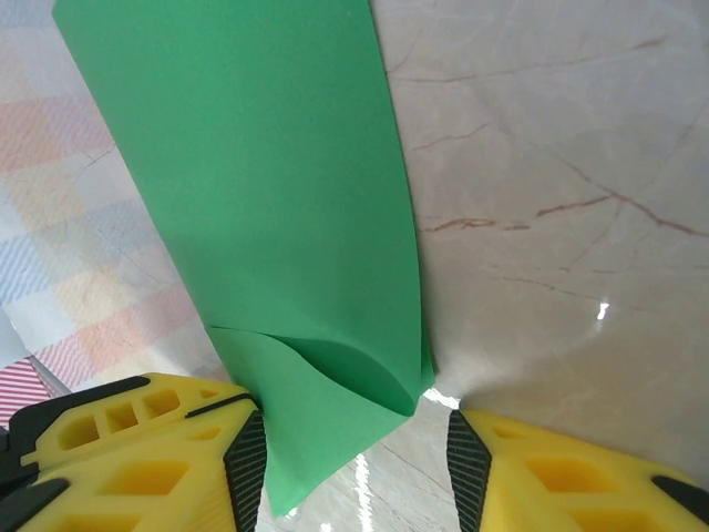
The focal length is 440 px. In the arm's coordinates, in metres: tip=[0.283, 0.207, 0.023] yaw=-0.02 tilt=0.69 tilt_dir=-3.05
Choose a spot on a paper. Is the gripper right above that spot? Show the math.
Paper: pixel (247, 110)
Where the gripper would land: (390, 396)
Gap right in the image ≈ -0.038 m
Gap up in the image ≈ 0.060 m
Image right, in the arm's axes = (cos(yaw), sin(yaw)) = (cos(-0.02), sin(-0.02)) = (1.000, -0.020)
Image up, in the arm's axes = (-sin(yaw), cos(yaw)) = (0.020, 1.000)
Move = gap right · image right + gap up · image up = -0.038 · (1.000, -0.020) + 0.060 · (0.020, 1.000) = (-0.037, 0.061) m
Target = tip + move = (0.283, 0.207) + (-0.037, 0.061) = (0.246, 0.268) m
Distance to move = √((-0.037)² + 0.061²) = 0.071 m
Lined up (within 0.02 m)? 0.071 ≥ 0.02, so no
